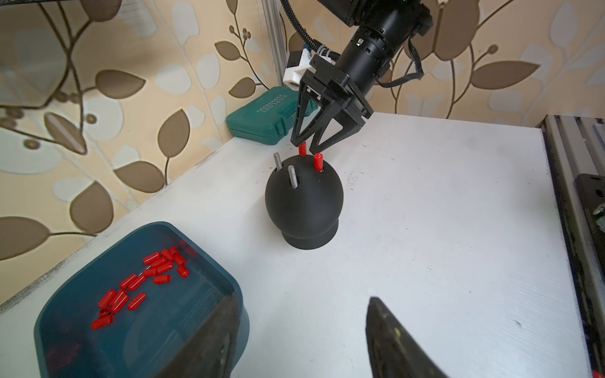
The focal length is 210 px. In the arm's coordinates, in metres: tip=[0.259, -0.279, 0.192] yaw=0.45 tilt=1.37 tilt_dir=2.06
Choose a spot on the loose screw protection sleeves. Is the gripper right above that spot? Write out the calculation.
Loose screw protection sleeves: at (140, 279)
Going straight down, the gripper lands: below the picture
Gap right in the picture ≈ -0.278 m
Gap up in the picture ≈ 0.128 m
Picture right, in the arm's axes = (cos(yaw), sin(yaw)) = (cos(0.45), sin(0.45)) = (0.900, 0.435)
Picture up, in the arm's axes = (-sin(yaw), cos(yaw)) = (-0.435, 0.900)
Move = gap right × picture right + gap up × picture up = -0.278 × (0.900, 0.435) + 0.128 × (-0.435, 0.900) = (-0.306, -0.006) m
New position = tip + move = (0.259, -0.279) + (-0.306, -0.006) = (-0.047, -0.285) m
Distance to move = √((-0.306)² + (-0.006)²) = 0.306 m
Lined up (within 0.02 m)? 0.306 ≥ 0.02, so no
